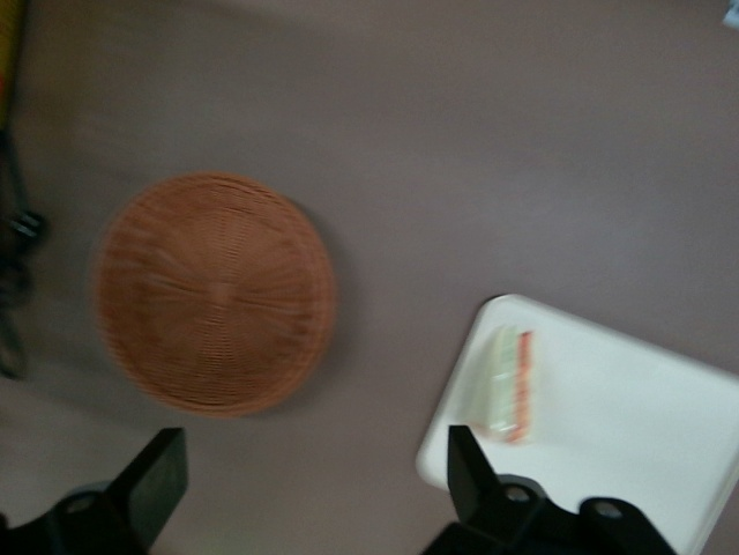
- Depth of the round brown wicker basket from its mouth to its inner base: 0.045 m
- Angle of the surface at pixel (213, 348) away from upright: 84 deg
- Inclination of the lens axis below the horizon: 84 deg
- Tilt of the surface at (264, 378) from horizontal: 45 deg
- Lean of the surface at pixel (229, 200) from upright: 37 deg
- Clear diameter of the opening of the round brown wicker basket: 0.275 m
